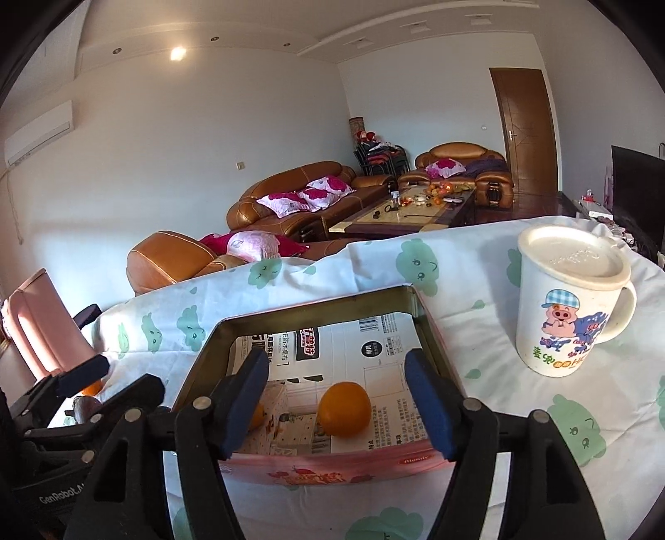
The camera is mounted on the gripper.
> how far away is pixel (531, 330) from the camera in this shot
Roughly 14.7 centimetres.
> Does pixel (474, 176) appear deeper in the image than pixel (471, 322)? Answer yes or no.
yes
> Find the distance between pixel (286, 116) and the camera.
I'd say 291.9 centimetres.
